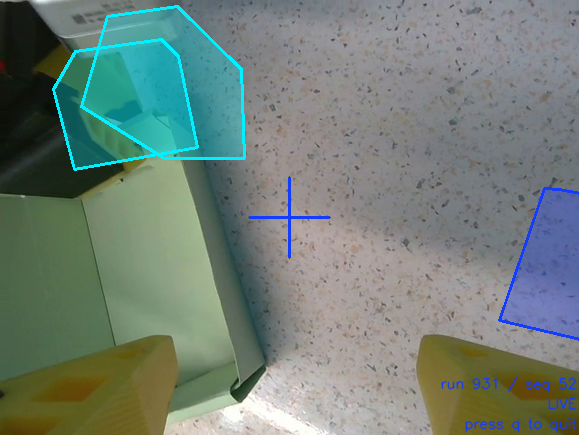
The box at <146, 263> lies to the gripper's left.
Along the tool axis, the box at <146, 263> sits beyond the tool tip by 12.4 centimetres.
